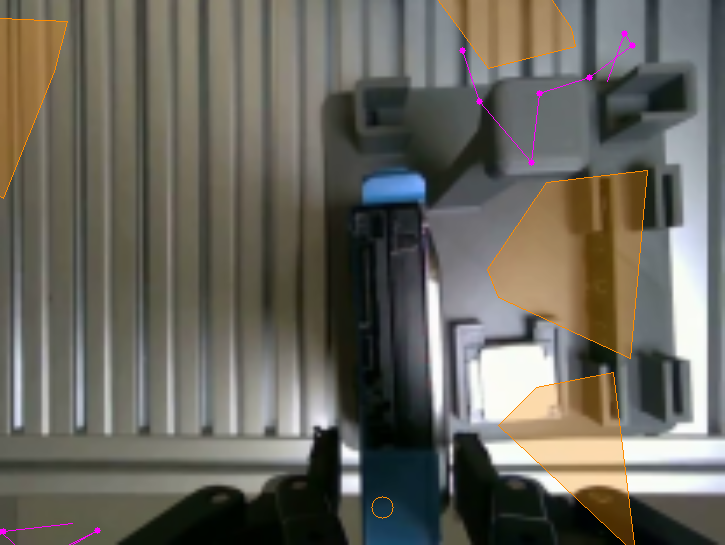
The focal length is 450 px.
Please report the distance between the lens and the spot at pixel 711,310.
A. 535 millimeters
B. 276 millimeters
B.
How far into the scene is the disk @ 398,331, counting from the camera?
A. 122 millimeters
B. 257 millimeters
A.
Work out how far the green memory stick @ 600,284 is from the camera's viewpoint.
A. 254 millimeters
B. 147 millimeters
A.
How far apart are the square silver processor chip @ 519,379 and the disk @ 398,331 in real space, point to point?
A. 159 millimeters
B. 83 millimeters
A.
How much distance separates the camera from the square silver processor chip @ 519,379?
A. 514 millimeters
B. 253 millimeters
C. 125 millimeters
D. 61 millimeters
B.
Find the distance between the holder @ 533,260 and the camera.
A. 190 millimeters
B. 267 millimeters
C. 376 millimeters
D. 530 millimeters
B.
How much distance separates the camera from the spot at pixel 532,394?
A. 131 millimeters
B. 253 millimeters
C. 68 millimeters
B.
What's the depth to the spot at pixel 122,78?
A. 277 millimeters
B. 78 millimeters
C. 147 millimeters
A.
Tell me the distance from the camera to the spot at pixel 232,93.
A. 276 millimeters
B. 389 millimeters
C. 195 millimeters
A.
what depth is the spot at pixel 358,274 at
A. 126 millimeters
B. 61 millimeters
A.
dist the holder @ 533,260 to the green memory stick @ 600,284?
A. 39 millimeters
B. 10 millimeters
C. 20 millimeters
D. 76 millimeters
A.
